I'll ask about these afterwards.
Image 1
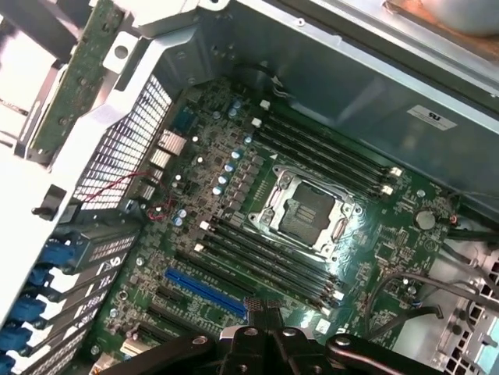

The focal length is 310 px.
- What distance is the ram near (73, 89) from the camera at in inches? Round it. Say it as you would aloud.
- Eleven inches.
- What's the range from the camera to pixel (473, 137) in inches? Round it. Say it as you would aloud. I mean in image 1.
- Eight inches.
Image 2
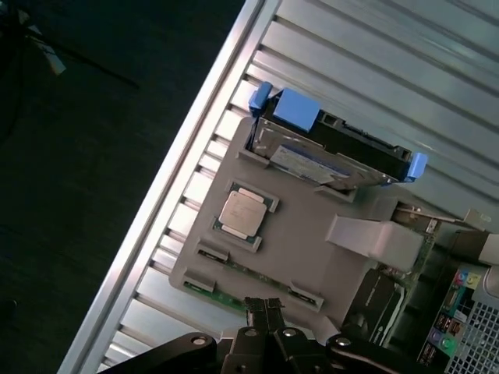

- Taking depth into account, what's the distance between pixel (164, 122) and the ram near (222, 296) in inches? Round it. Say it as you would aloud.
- Forty inches.
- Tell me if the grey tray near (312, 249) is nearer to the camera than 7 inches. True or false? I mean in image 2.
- False.
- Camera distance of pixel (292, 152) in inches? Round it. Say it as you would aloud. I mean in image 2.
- Ten inches.
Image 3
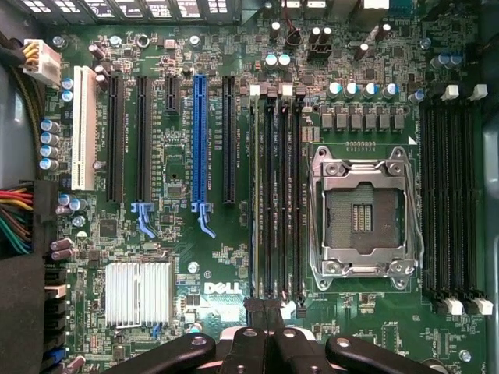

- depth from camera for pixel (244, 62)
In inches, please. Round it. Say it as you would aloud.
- Nine inches.
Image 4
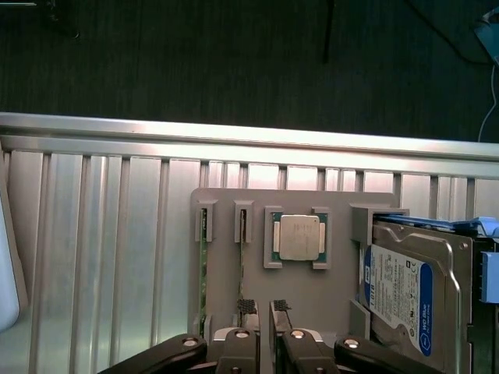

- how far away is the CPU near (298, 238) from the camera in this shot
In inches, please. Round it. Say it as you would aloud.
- Eleven inches.
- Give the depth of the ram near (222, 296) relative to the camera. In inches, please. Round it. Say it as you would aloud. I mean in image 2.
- Thirteen inches.
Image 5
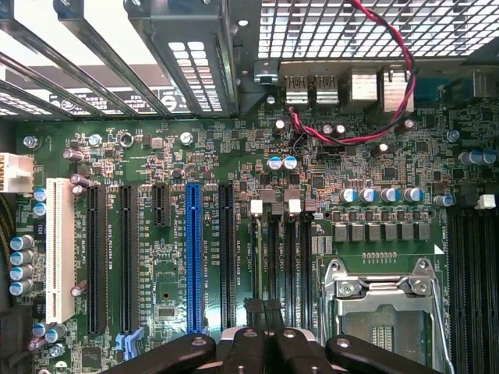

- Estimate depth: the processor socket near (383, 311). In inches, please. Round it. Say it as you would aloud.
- Eight inches.
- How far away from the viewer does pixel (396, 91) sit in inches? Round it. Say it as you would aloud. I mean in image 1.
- Eight inches.
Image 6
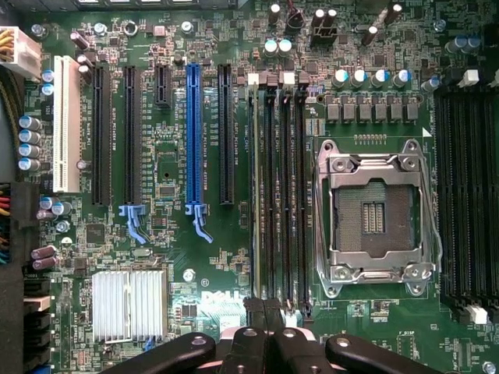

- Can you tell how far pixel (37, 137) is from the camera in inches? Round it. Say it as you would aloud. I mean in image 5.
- Eight inches.
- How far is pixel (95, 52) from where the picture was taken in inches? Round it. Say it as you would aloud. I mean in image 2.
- Forty-eight inches.
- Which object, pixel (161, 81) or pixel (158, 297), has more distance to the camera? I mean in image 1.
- Pixel (158, 297).
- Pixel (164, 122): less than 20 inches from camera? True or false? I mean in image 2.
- False.
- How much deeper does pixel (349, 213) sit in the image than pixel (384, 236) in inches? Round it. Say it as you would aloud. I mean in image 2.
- Five inches.
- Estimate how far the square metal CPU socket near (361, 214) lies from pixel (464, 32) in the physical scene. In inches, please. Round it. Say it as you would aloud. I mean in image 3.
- Six inches.
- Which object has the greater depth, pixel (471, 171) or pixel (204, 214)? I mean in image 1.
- Pixel (204, 214).
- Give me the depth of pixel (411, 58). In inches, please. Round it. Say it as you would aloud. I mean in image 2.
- Fourteen inches.
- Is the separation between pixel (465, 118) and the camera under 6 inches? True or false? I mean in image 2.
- False.
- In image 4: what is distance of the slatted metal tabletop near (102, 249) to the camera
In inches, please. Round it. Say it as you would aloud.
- Twelve inches.
